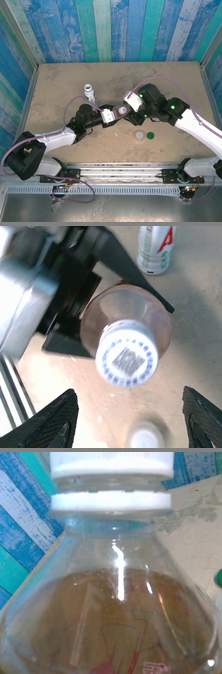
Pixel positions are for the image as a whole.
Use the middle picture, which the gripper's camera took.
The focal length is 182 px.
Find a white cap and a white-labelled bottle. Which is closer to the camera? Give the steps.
White cap: pixel (127, 359), depth ≈ 8.4 cm
White-labelled bottle: pixel (157, 249), depth ≈ 30.0 cm
Depths: 8.4 < 30.0
Answer: white cap
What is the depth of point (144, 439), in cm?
26.7
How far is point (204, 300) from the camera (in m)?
0.36
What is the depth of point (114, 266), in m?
0.13
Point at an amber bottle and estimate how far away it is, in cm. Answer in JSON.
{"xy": [159, 318], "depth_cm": 12.2}
